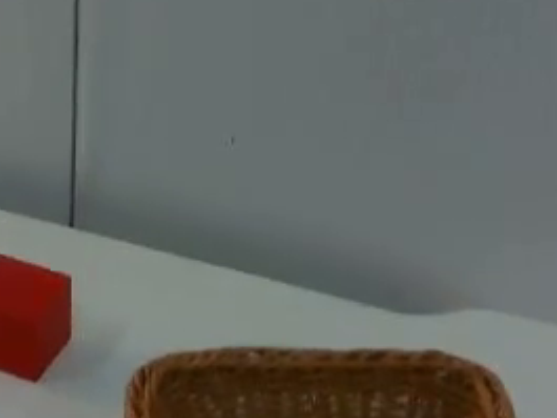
What is the distance between the camera and pixel (219,175)? Use inches. Number only.
Answer:
32.8
What's the depth to pixel (99,337)? Use inches. Number only.
Answer:
29.9
Determine whether pixel (133,272) is positioned at a distance of less than 60 inches from the camera.
Answer:
yep
What's the camera depth reading for pixel (339,240)? Use inches. Number only.
Answer:
32.8
